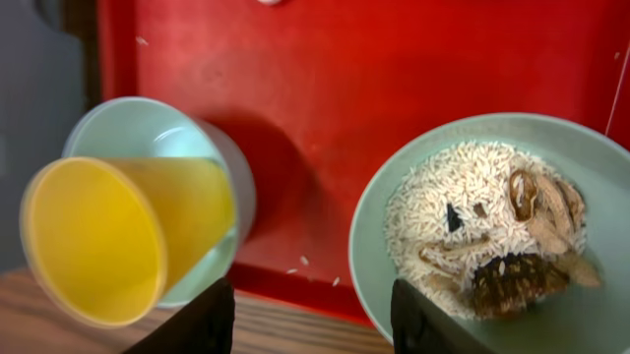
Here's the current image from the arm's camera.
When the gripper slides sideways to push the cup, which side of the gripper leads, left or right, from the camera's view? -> left
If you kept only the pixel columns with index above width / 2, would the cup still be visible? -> no
